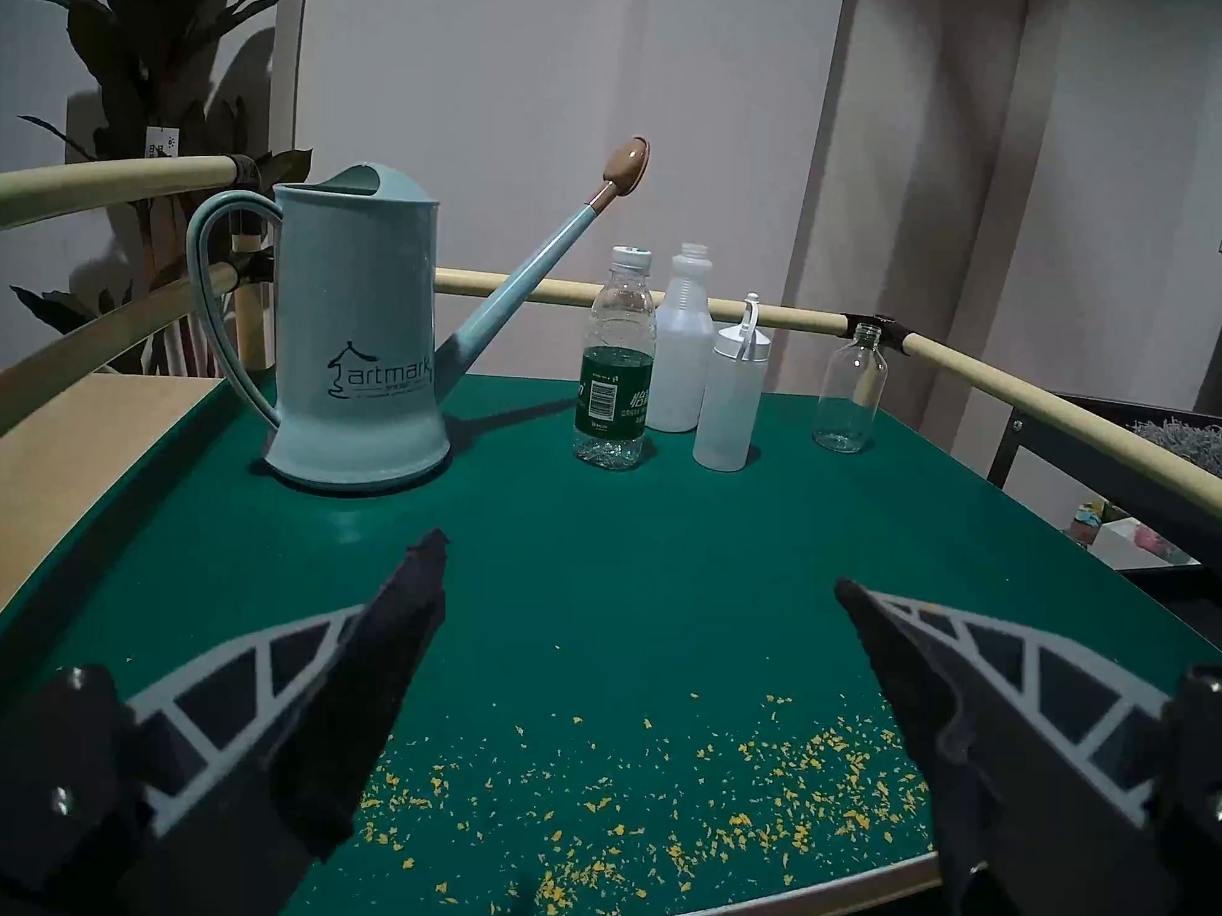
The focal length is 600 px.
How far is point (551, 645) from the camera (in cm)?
31.3
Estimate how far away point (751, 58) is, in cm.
138.2
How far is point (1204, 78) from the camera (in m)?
1.752
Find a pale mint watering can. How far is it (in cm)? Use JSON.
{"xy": [368, 379], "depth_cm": 39.7}
